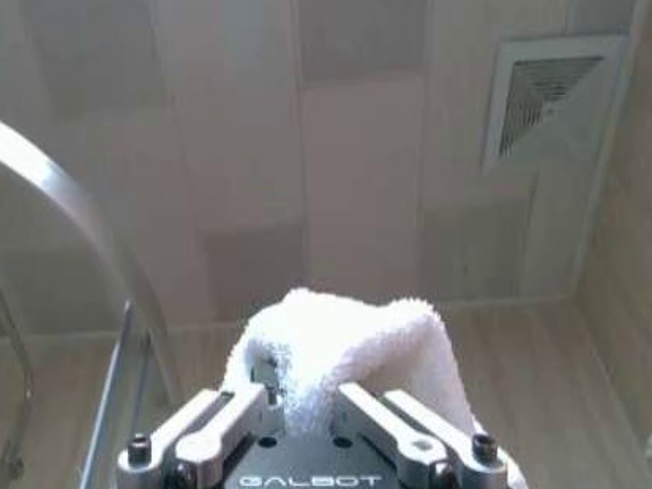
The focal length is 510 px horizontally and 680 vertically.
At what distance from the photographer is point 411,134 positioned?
127.7 centimetres

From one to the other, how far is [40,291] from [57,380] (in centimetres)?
20.9

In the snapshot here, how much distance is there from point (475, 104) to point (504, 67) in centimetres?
8.7

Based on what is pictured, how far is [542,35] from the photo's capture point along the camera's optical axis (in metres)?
1.172

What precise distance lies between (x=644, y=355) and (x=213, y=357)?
108.5cm

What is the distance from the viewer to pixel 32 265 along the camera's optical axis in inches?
54.24

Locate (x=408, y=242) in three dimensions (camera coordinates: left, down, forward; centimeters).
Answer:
(-22.0, -0.7, 144.4)

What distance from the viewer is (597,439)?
1338 millimetres

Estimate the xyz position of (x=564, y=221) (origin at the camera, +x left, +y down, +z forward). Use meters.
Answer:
(-0.627, -0.049, 1.439)

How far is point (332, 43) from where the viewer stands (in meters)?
1.141

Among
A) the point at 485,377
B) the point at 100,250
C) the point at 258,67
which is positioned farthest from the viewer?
the point at 485,377

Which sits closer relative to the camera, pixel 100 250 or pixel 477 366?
pixel 100 250

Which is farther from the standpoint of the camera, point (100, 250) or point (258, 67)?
point (258, 67)

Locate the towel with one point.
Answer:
(333, 335)

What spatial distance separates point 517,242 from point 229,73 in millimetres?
853

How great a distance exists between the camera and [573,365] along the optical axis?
146.6 cm

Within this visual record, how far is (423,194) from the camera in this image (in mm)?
1367

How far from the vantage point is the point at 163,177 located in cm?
128.0
